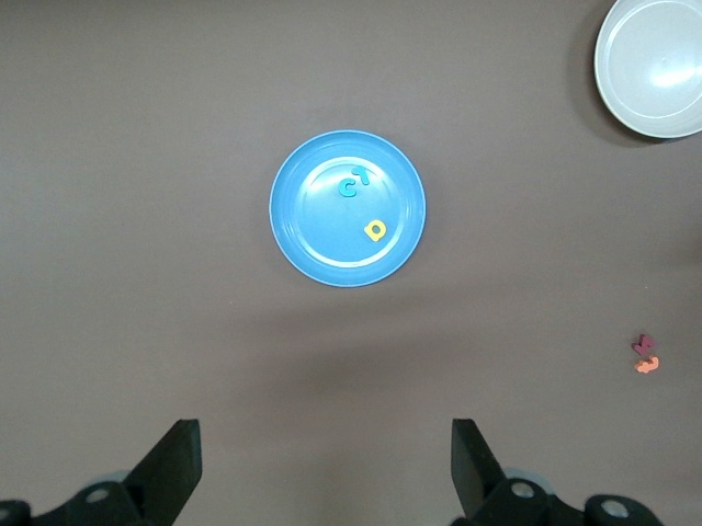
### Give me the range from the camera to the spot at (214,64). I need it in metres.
0.534

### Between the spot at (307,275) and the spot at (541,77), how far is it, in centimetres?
39.3

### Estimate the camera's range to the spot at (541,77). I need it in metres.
0.539

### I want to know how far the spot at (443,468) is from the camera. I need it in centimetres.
61.2

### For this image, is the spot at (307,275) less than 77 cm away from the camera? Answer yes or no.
Yes.

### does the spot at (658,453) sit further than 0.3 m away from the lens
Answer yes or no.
Yes.

